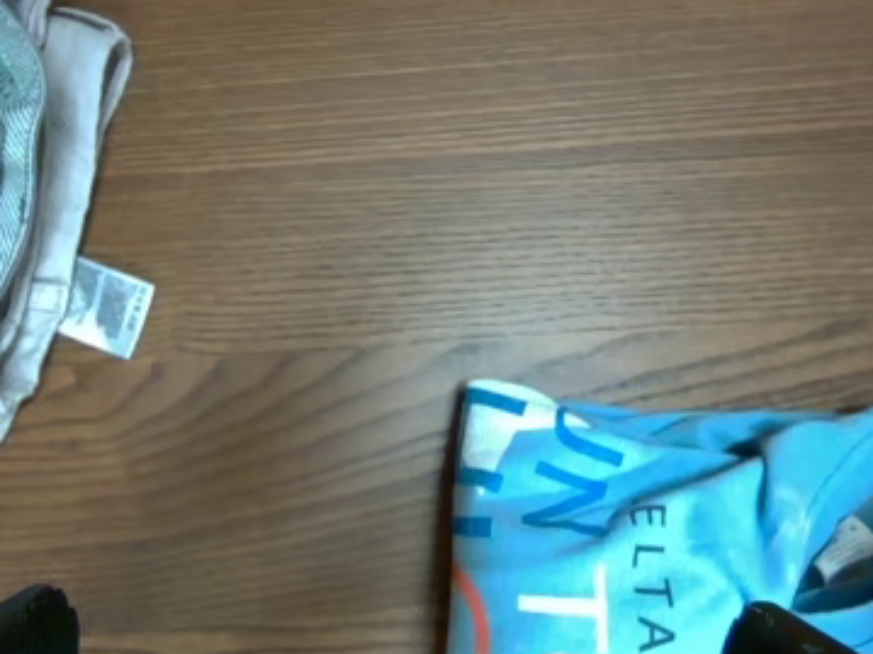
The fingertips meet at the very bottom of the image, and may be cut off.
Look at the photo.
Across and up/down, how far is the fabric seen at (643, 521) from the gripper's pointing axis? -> 91 mm to the right, then 119 mm down
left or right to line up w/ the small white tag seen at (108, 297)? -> Left
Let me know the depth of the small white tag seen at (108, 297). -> 364 mm
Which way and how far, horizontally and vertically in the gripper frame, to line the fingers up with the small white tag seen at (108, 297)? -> 138 mm to the left, then 66 mm down
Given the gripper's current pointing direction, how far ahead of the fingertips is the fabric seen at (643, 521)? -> 172 mm
